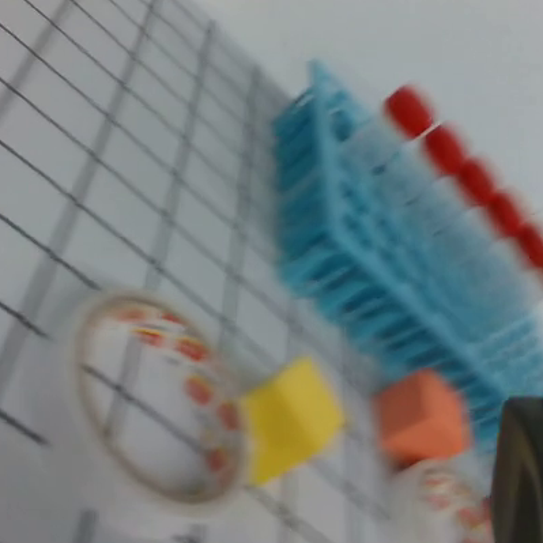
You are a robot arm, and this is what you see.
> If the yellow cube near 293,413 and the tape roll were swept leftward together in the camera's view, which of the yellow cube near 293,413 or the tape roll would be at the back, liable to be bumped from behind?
the yellow cube
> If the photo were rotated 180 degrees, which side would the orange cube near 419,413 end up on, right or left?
left
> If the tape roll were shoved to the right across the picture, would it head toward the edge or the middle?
the middle
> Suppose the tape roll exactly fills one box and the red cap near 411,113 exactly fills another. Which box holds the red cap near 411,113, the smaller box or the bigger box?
the smaller box
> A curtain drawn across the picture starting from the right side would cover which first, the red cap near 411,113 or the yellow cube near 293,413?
the red cap
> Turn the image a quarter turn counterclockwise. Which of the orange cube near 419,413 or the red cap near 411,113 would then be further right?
the orange cube
